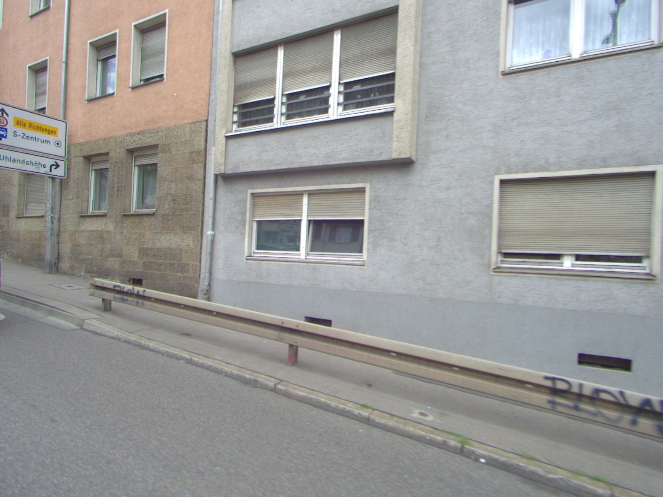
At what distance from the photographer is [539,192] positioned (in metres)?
5.83

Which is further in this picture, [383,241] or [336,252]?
[336,252]

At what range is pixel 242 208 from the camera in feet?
26.5

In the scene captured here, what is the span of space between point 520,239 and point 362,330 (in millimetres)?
2711

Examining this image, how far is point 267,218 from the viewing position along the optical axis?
7.97 metres

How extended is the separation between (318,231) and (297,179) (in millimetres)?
1015

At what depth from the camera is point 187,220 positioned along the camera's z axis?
344 inches

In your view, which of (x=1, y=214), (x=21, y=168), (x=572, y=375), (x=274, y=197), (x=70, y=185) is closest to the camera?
(x=572, y=375)

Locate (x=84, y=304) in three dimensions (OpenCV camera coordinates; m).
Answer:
(-4.55, 0.98, 7.23)

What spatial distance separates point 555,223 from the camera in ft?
18.7

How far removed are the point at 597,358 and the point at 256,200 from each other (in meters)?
6.06

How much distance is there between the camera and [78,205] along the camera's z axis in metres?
10.7

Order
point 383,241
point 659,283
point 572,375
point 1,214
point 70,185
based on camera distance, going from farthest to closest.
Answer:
point 1,214
point 70,185
point 383,241
point 572,375
point 659,283

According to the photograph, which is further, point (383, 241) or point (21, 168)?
point (21, 168)

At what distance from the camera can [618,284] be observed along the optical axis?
5.27 m

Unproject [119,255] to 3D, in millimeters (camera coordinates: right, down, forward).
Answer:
(-5231, 161, 9799)

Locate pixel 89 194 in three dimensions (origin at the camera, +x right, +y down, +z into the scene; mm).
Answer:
(-6632, -1413, 10854)

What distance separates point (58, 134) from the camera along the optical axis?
1067 cm

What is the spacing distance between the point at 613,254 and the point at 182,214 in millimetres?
7704

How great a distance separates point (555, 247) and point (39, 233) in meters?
13.1

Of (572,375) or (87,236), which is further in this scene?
(87,236)

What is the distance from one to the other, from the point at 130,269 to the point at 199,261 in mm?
2297

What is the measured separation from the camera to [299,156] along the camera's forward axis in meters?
7.28
